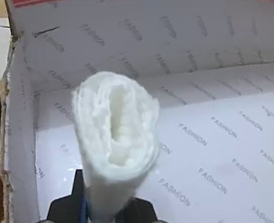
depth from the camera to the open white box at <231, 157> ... 16.0 cm
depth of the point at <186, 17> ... 16.3 cm
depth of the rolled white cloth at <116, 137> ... 7.0 cm
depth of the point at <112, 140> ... 6.8 cm
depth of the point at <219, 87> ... 20.2 cm
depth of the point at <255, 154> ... 16.4 cm
